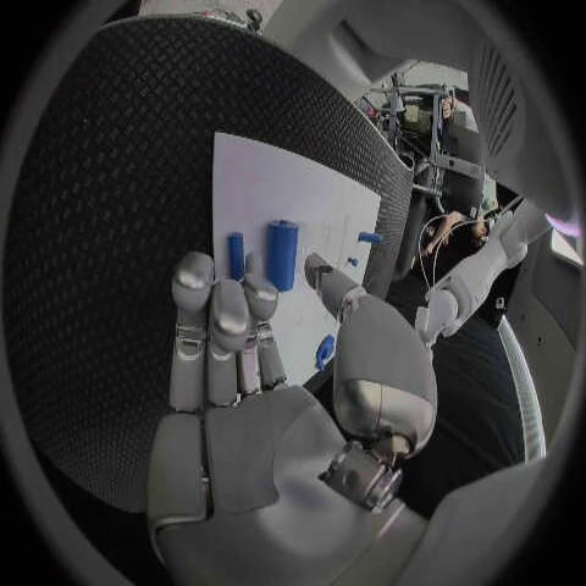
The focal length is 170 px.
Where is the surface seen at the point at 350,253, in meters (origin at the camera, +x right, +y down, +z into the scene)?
(0.125, -0.062, 0.311)

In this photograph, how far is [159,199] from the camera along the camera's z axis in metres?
0.100

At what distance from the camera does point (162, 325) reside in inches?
5.32

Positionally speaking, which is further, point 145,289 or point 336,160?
point 336,160

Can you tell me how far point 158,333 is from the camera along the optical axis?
134mm

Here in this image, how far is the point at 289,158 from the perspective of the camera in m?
0.160

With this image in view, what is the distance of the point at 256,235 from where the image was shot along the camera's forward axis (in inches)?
6.68

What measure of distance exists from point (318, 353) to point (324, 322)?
6.9cm

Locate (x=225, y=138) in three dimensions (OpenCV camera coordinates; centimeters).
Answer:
(-5.5, -10.7, 11.2)

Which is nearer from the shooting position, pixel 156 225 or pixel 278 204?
pixel 156 225

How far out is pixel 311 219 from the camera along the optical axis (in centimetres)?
21.4

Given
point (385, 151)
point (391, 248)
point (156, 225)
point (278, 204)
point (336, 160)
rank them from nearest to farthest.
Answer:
point (156, 225)
point (278, 204)
point (336, 160)
point (385, 151)
point (391, 248)

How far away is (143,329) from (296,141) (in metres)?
0.229

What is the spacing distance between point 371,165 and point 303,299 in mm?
266

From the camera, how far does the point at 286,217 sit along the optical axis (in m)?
0.186

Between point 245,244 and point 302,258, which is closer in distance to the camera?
point 245,244

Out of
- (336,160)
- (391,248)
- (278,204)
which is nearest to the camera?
(278,204)

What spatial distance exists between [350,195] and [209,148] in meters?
0.231

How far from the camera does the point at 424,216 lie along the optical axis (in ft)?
3.819

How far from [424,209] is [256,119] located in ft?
5.539

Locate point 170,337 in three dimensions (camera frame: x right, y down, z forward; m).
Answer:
(-0.125, 0.039, 0.144)

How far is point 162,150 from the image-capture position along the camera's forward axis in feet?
0.288

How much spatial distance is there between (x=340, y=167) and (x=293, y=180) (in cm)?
10.0
